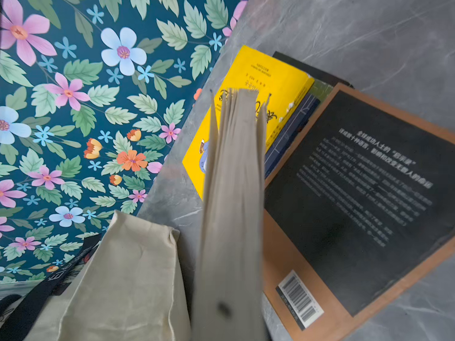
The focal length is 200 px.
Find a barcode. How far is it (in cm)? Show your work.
Pixel: (303, 303)
Endpoints: (290, 305), (309, 291)
Apparent span = √((309 - 290)² + (305 - 291)²) = 24 px
Actual span ≈ 2.3 cm
Depth = focal length × actual span / apparent span = 200 × 2.3 / 24 = 19.2 cm
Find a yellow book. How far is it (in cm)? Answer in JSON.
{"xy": [256, 71], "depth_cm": 26.7}
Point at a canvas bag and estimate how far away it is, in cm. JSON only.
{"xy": [117, 318], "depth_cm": 28.0}
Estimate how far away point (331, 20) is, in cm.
26.9
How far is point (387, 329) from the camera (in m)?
0.171
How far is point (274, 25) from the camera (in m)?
0.349
